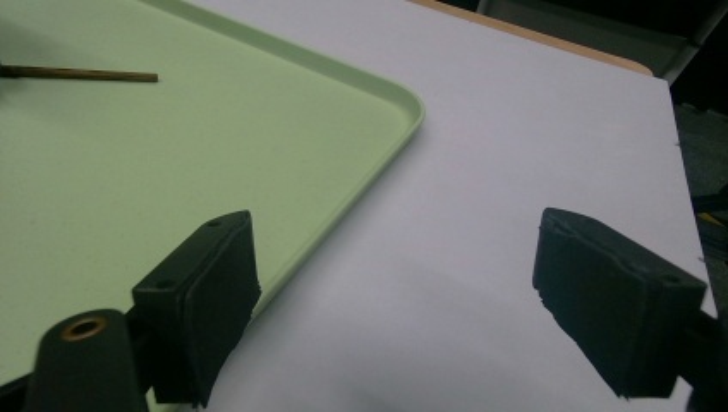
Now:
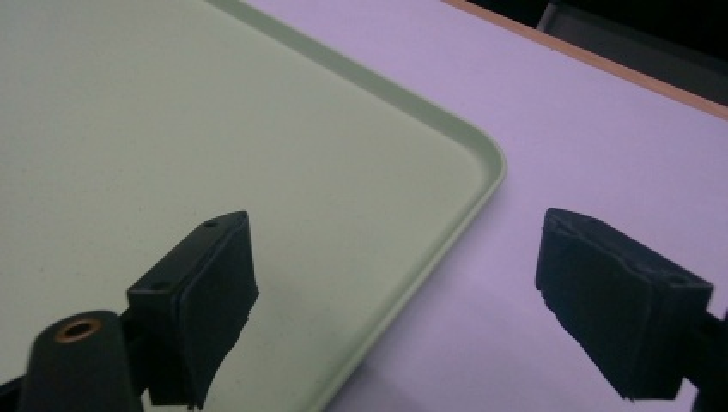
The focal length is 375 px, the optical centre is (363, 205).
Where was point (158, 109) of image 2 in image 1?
[114, 94]
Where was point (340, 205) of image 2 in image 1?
[284, 154]
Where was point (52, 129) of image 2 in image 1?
[16, 117]
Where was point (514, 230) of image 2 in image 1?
[435, 161]
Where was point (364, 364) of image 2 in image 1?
[311, 263]
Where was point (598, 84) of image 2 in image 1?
[510, 46]
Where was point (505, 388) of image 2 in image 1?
[427, 269]
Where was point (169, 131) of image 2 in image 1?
[126, 111]
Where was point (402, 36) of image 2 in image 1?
[333, 20]
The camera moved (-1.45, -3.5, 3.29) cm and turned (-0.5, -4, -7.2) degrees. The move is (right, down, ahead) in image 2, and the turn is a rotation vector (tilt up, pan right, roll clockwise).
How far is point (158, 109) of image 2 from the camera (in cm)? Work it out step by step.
Same point in image 1: (114, 94)
Lens distortion: small
With the camera's turn undone = (114, 94) rotated by (0.5, 4, 7.2) degrees = (165, 67)
Disparity in y = 67 - 109 = -42 px
Pixels from centre = 67 - 205 = -138 px
Depth = (focal length × move down - pixels from centre × move ahead) / disparity = (375 × (-3.5) - (-138) × 3.29) / (-42) = (-1312.5 - (-454.02)) / (-42) = -858.48 / (-42) = 20.4 cm
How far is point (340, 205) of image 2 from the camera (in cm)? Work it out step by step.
Same point in image 1: (284, 154)
Lens distortion: small
With the camera's turn undone = (284, 154) rotated by (0.5, 4, 7.2) degrees = (318, 144)
Disparity in y = 144 - 205 = -61 px
Pixels from centre = 144 - 205 = -61 px
Depth = (focal length × move down - pixels from centre × move ahead) / disparity = (375 × (-3.5) - (-61) × 3.29) / (-61) = (-1312.5 - (-200.69)) / (-61) = -1111.81 / (-61) = 18.2 cm
